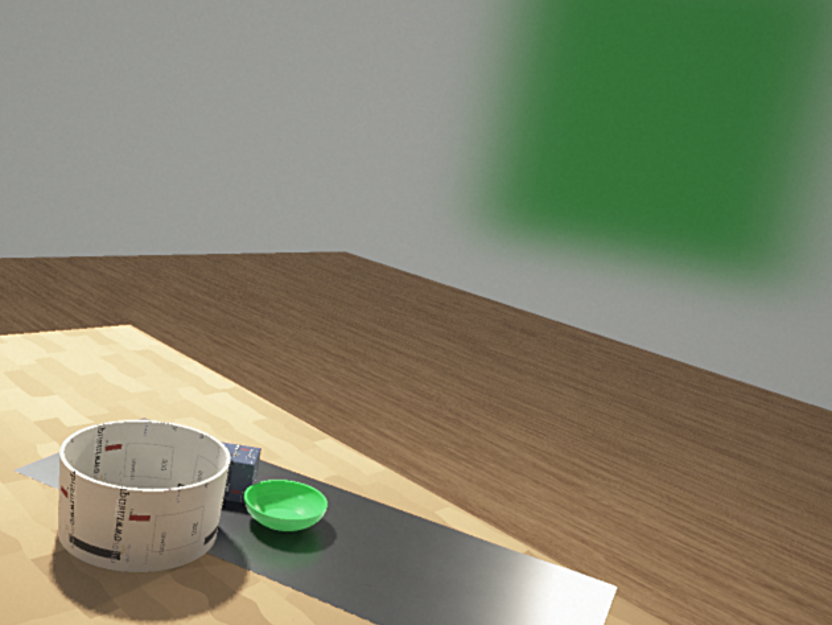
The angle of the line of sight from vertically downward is 77°.
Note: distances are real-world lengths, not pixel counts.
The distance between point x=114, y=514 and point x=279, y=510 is 22 centimetres.
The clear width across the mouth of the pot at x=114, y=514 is 16 centimetres.
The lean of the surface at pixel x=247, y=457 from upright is 88°.
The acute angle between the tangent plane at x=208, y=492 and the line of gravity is 2°.
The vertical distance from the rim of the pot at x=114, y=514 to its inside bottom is 8 centimetres.
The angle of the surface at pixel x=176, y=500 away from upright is 2°.
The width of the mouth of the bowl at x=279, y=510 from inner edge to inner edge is 9 centimetres.
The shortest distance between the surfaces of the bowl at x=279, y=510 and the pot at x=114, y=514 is 3 centimetres.
